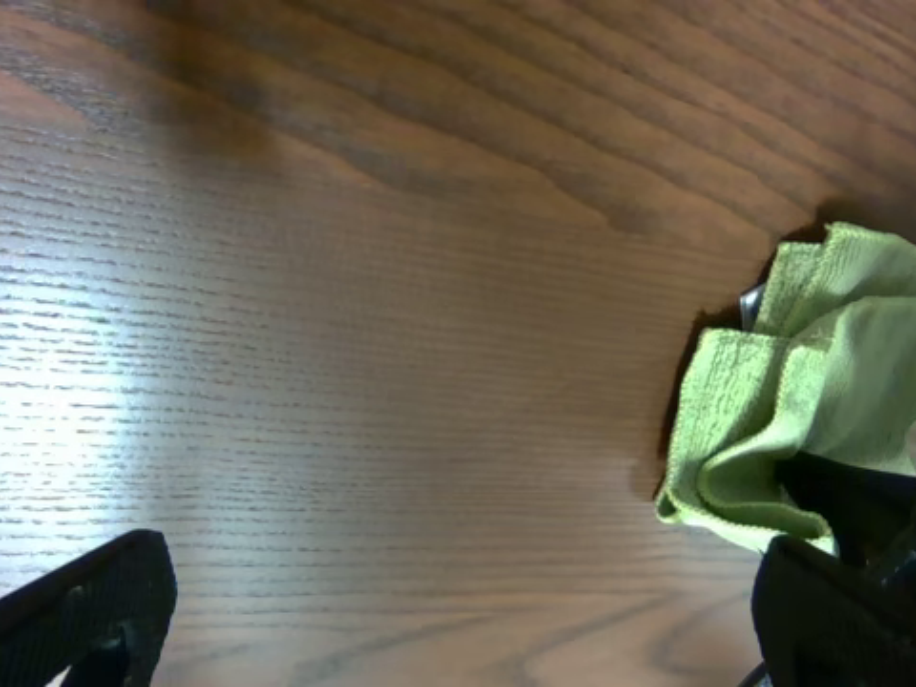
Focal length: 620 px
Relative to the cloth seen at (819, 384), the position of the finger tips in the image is lower.
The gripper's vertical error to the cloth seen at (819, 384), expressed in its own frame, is 0.06 m down.
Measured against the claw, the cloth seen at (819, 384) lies right.
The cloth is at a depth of 0.26 m.
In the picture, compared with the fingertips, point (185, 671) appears lower.
